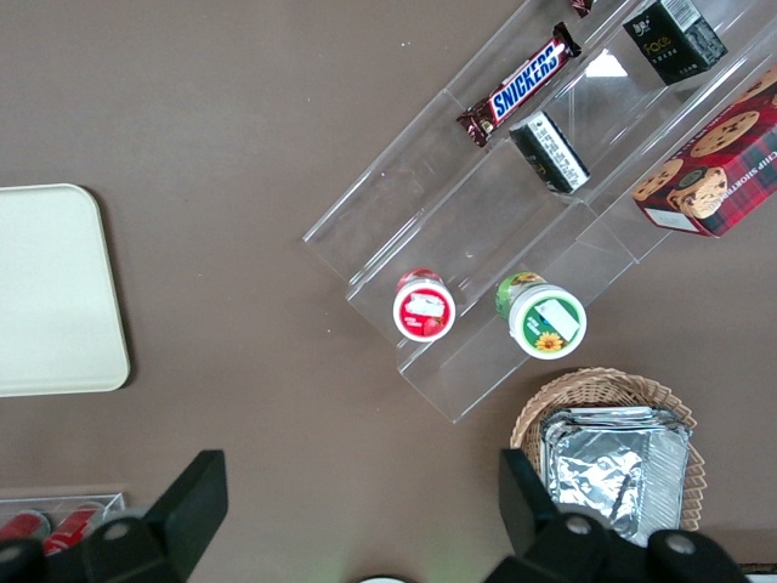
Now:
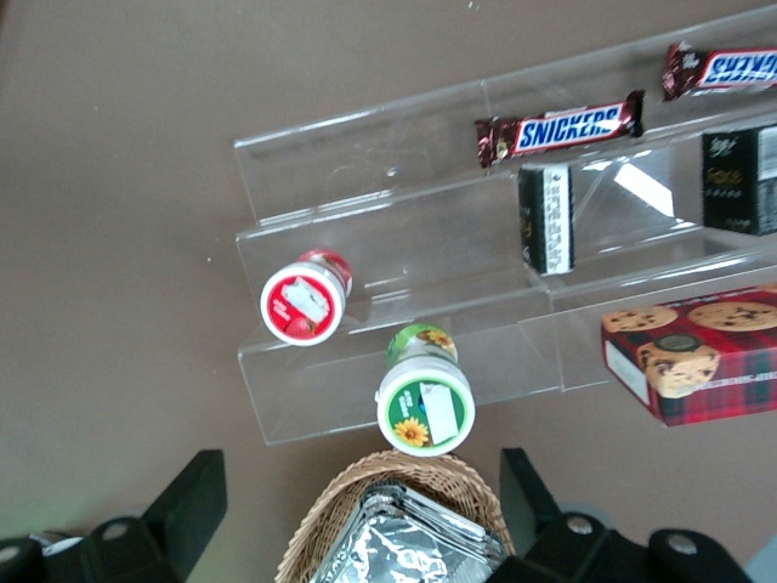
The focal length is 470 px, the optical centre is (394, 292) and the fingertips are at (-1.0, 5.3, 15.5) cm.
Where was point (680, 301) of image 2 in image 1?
[681, 149]
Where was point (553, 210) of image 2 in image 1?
[550, 146]
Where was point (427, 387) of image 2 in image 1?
[540, 307]
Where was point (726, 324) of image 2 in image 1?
[719, 145]
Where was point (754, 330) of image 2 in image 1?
[739, 137]
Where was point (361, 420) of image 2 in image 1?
[509, 367]
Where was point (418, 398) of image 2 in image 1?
[539, 318]
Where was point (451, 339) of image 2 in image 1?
[535, 274]
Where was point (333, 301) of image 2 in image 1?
[442, 295]
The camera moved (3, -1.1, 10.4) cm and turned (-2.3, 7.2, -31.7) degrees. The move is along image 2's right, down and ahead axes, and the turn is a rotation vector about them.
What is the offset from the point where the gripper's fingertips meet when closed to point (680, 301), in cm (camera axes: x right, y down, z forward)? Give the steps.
Match in image 1: (681, 149)
Lens distortion: small
With the camera's turn undone = (681, 149) rotated by (2.3, -7.2, 31.7) degrees = (643, 287)
Shift in x = 643 - 680 = -37 px
Pixels from centre = 643 - 394 = 249 px
Depth = (focal length × move right - pixels from centre × move ahead) / shift = (470 × 3 - 249 × 10.4) / (-37) = (1410 - 2589.6) / (-37) = -1179.6 / (-37) = 31.9 cm
Right of the camera ≈ 19.7 cm
Down from the camera ≈ 0.6 cm
Offset = (right, down, depth) - fingertips = (19.7, 0.6, 31.9) - (-1.0, 5.3, 15.5) = (20.7, -4.7, 16.4) cm
Between the fingers? no
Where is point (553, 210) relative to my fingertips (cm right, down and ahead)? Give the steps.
Match in image 1: (550, 146)
Lens distortion: small
With the camera's turn undone = (550, 146) rotated by (2.3, -7.2, 31.7) degrees = (546, 218)
Shift in y = 218 - 210 = 8 px, too small to triangulate
Depth by eye ≈ 32.0 cm
Right of the camera = (x - centre x) × depth / focal length = (553 - 394) × 32.0 / 470 = 10.8 cm
Down from the camera = (y - centre y) × depth / focal length = (210 - 292) × 32.0 / 470 = -5.6 cm
Offset = (right, down, depth) - fingertips = (10.8, -5.6, 32.0) - (-1.0, 5.3, 15.5) = (11.8, -10.9, 16.5) cm
Between the fingers? no
